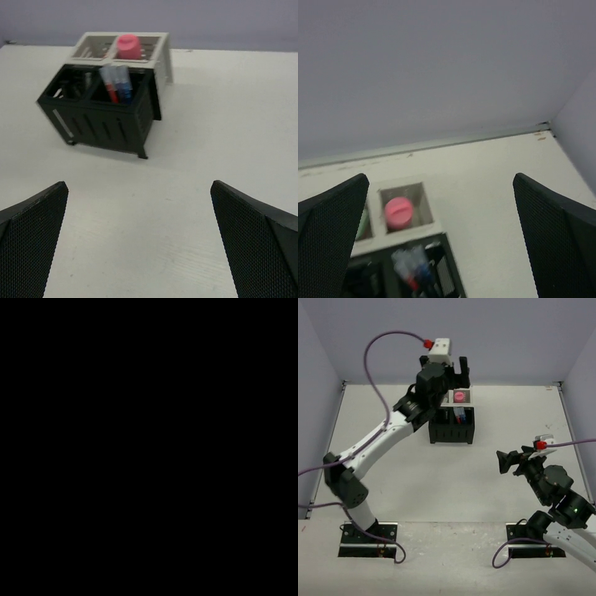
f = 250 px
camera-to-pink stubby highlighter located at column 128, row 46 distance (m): 0.44
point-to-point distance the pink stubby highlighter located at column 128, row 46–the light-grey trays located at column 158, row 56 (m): 0.06
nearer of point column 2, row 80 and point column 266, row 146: point column 266, row 146
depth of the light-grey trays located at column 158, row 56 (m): 0.45
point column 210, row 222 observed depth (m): 0.39
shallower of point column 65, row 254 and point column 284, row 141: point column 65, row 254
